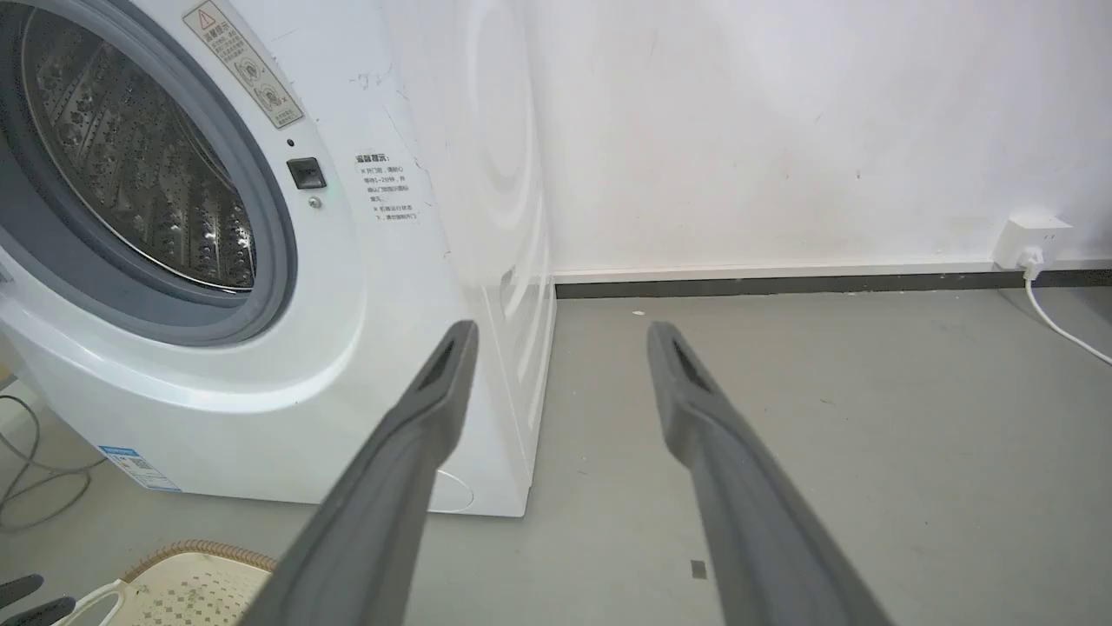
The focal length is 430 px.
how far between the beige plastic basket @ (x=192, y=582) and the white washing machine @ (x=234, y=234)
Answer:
489 mm.
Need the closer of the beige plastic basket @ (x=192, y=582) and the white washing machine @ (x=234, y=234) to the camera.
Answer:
The beige plastic basket.
